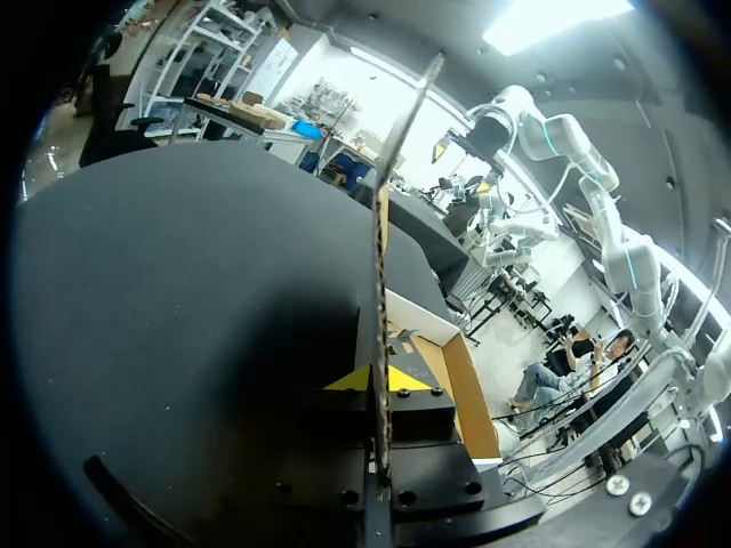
Question: Which one is less deep in the scene, point <399, 102> or point <527, 389>?
1. point <527, 389>
2. point <399, 102>
Answer: 1. point <527, 389>

Question: How far is point <230, 242> from me, looking through this camera?
1. 0.8ft
2. 0.5ft
Answer: 1. 0.8ft

Question: Tell me which of point <379, 80> and point <283, 125> sits nearer to the lens.
1. point <379, 80>
2. point <283, 125>
Answer: 2. point <283, 125>

Question: Estimate the distance between the camera and point <187, 258>.
1. 1.0ft
2. 0.4ft
3. 0.6ft
4. 0.2ft
Answer: 3. 0.6ft

Question: distance point <527, 389> and point <283, 125>
1. 18.0ft
2. 8.7ft
3. 2.0ft
4. 4.2ft
Answer: 2. 8.7ft

